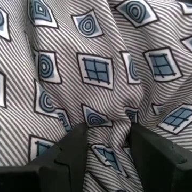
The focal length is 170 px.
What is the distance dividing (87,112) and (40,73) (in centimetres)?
3.7

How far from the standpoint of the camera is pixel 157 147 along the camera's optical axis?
0.230ft

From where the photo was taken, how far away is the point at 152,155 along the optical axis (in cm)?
7.3

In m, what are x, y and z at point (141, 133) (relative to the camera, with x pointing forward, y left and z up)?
(0.087, -0.023, -0.019)

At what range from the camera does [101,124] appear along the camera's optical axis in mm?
106

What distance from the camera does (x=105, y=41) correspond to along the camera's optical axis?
0.113m

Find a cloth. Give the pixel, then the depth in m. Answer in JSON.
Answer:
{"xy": [96, 69], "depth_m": 0.110}

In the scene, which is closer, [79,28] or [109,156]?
[109,156]

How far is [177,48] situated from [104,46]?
0.048 metres

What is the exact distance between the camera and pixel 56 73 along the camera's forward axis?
0.106 meters

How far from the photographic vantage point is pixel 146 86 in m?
0.120

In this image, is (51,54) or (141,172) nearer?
(141,172)

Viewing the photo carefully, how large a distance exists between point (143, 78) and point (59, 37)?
6.2cm

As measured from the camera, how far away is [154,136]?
8.3 centimetres

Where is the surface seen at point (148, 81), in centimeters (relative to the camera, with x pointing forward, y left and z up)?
(11.9, -3.6, 1.0)

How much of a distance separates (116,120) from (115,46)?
47 millimetres

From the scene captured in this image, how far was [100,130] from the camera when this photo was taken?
0.344 feet

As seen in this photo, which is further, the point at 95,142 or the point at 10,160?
the point at 95,142
